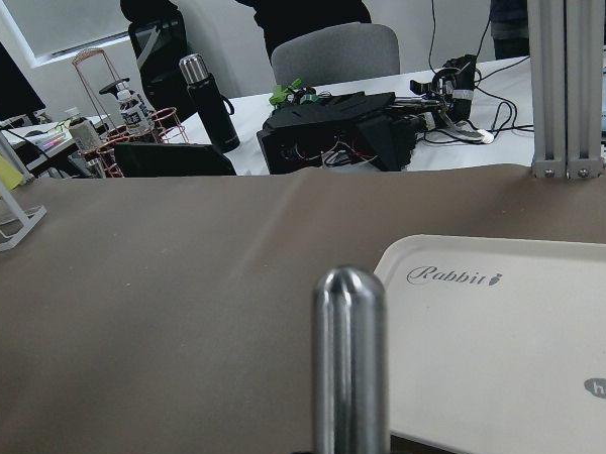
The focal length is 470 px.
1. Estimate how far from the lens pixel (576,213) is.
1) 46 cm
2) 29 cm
1)
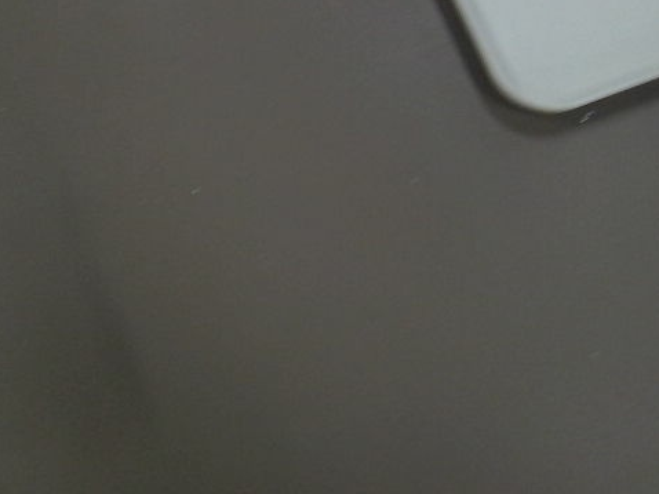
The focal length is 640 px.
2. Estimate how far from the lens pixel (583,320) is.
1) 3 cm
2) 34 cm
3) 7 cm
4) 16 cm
2)
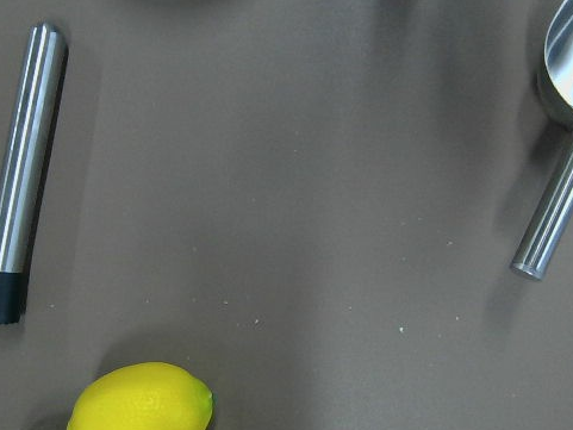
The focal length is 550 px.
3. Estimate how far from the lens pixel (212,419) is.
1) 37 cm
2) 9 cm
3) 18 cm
1)
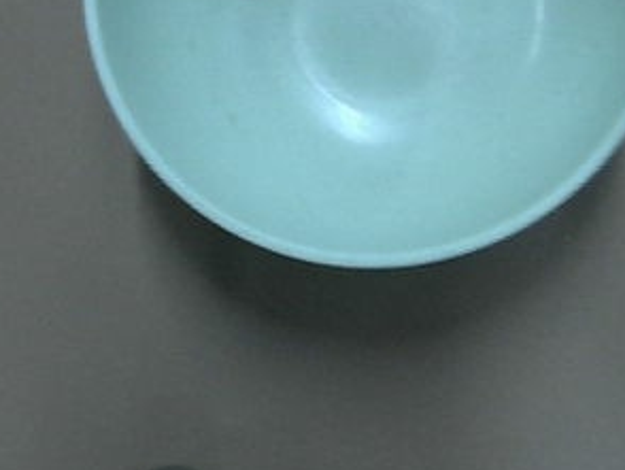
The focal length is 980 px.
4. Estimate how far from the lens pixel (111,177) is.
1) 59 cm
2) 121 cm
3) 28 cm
3)
